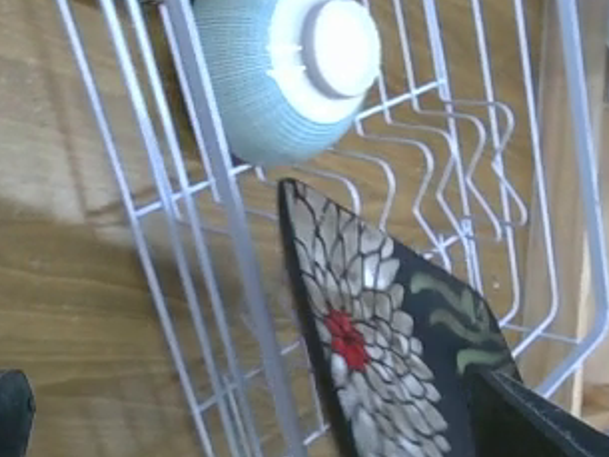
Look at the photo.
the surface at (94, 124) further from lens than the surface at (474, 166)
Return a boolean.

False

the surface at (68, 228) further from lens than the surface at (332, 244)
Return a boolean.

True

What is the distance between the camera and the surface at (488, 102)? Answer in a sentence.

In camera coordinates, the surface at (488, 102) has a depth of 64.6 centimeters.

